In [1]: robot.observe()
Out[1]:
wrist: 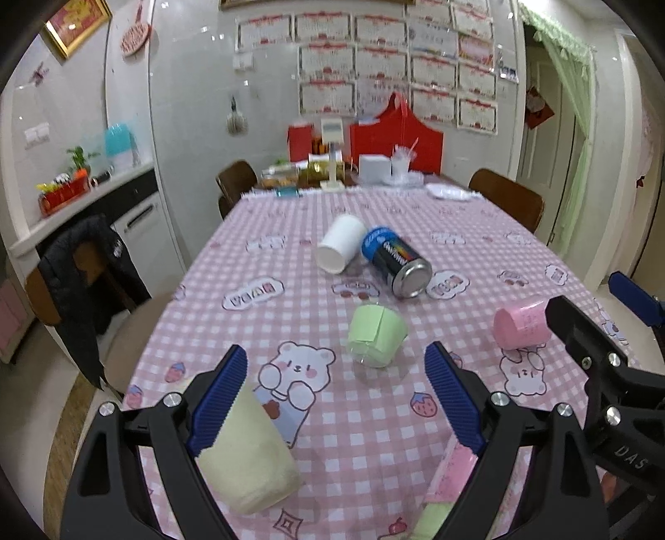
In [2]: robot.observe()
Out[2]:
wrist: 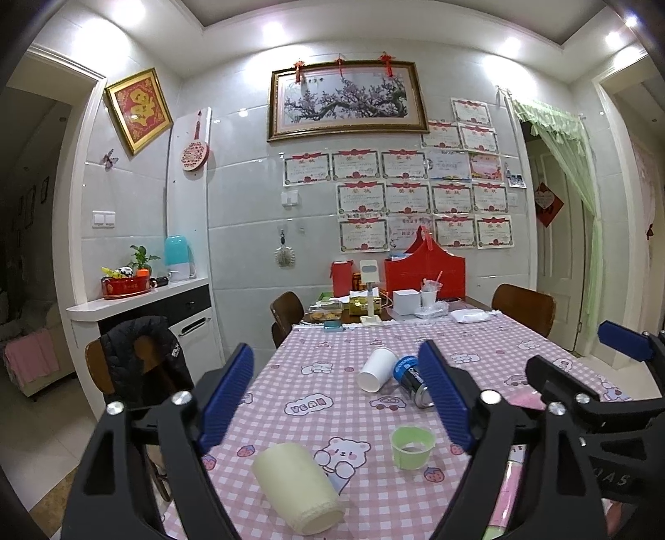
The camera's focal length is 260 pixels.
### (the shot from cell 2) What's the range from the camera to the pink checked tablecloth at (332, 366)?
61.3 cm

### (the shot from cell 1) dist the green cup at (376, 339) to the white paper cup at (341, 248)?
18.0 cm

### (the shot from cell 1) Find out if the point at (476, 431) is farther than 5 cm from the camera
yes

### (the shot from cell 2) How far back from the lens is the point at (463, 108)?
122.0 cm

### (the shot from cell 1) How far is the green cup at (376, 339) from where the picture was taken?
23.3 cm

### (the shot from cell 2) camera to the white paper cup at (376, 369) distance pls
48.5 cm

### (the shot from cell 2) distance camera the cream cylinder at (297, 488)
19.3 cm

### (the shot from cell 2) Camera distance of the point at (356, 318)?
101.2 cm

